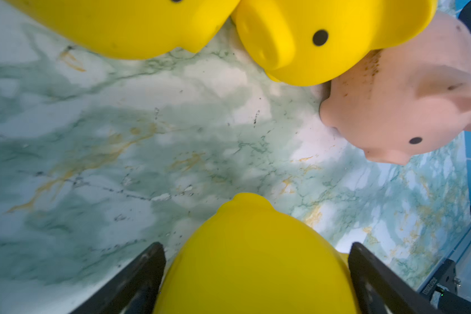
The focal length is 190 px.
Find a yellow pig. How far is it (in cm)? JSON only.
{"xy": [307, 32], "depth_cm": 9.5}
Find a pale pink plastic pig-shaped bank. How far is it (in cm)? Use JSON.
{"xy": [409, 96], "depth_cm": 12.6}
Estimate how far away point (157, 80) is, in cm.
11.7
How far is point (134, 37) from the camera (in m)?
0.073
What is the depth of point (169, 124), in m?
0.121
